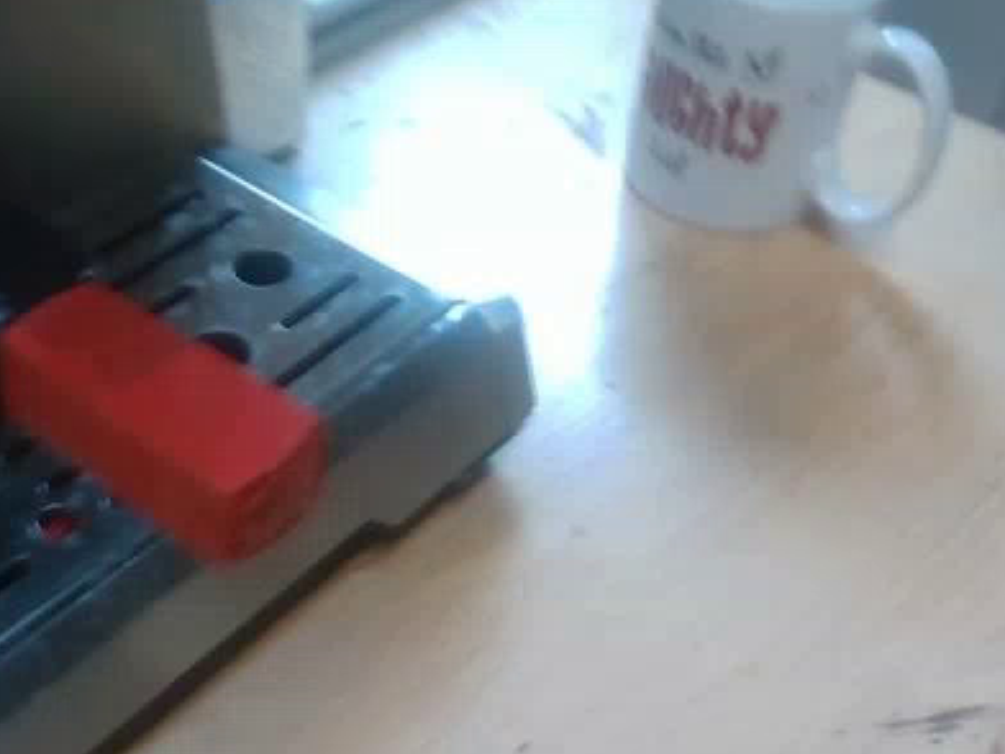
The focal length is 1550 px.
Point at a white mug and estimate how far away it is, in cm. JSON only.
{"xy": [772, 65], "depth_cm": 53.8}
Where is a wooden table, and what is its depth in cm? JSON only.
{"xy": [767, 675], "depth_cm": 43.4}
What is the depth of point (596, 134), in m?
0.617
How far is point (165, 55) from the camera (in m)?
0.462
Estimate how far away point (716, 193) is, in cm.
57.4
